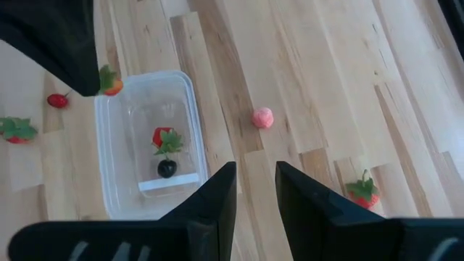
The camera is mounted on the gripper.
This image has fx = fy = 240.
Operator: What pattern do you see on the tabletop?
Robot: It has wood grain in long planks of lighter and darker brown.
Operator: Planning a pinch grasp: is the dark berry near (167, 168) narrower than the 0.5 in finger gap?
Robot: No.
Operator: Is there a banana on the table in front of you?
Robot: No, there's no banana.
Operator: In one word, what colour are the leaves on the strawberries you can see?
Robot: Green
